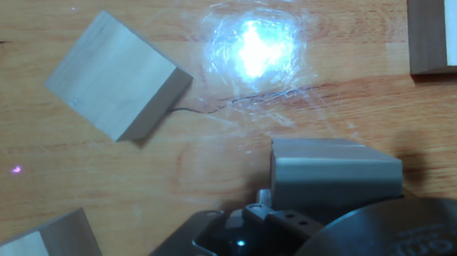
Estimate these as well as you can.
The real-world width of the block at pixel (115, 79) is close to 8 cm.
